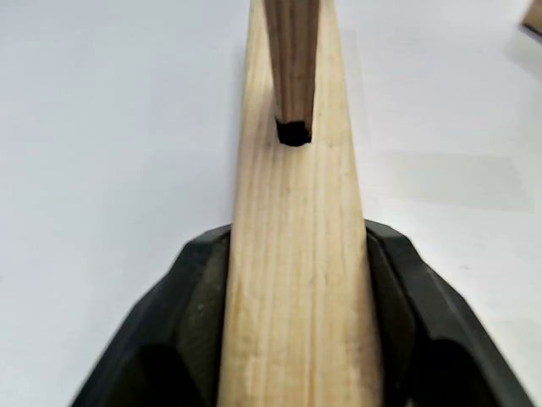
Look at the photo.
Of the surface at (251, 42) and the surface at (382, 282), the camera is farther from the surface at (251, 42).
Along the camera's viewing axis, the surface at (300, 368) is 6 centimeters out.
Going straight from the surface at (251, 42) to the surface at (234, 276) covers 10 centimeters.
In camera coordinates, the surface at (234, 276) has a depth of 7 centimeters.
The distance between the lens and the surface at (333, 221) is 8 centimeters.
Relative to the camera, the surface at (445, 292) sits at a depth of 6 centimeters.
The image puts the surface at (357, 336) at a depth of 7 centimeters.
